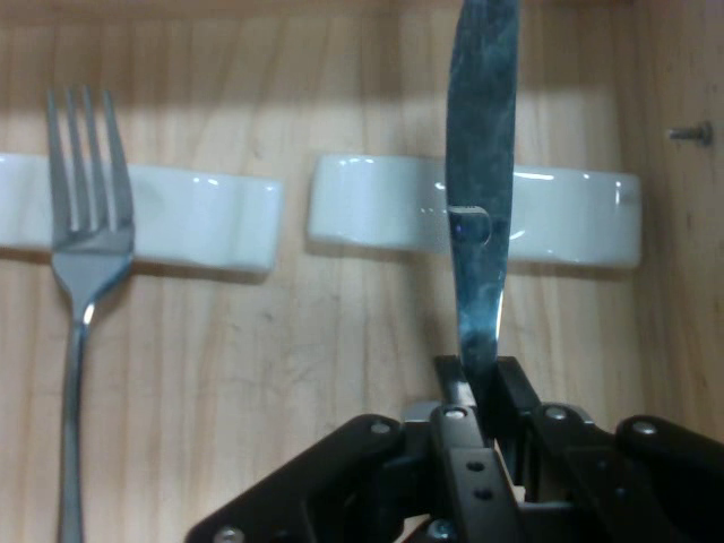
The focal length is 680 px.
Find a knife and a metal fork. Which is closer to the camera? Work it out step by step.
Knife: pixel (483, 67), depth ≈ 17.2 cm
Metal fork: pixel (92, 204), depth ≈ 23.7 cm
Comparison: 17.2 < 23.7
Closer to the camera: knife
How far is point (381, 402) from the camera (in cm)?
23.6
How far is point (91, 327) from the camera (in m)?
0.241
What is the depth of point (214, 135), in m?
0.254
